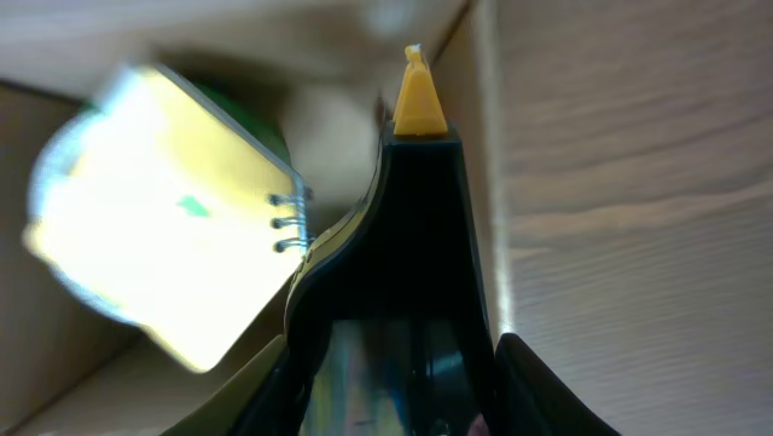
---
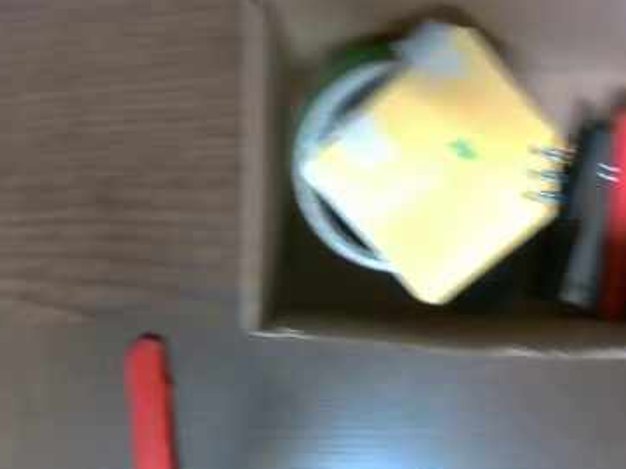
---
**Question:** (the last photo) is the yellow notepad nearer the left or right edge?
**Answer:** right

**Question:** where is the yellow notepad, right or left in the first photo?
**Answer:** left

